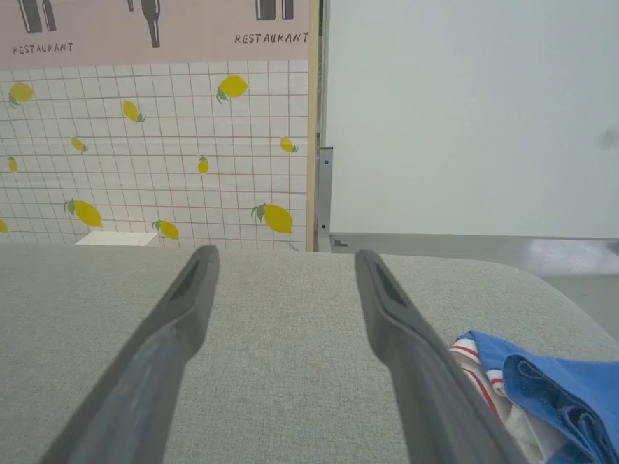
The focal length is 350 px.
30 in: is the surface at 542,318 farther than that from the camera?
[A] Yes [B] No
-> [B] No
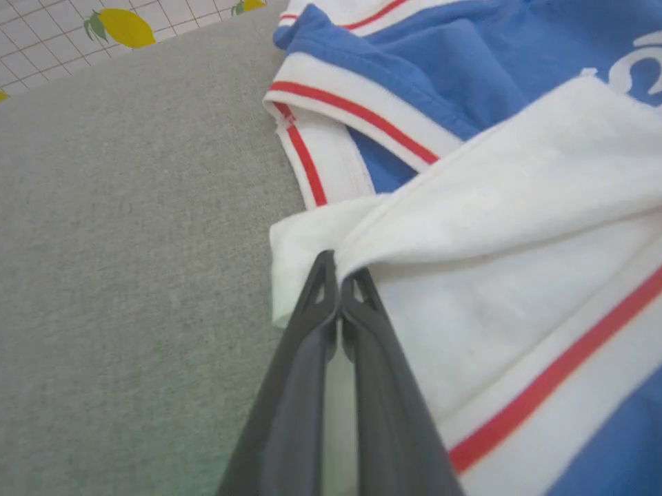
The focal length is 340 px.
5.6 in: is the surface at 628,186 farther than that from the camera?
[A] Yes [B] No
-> [B] No
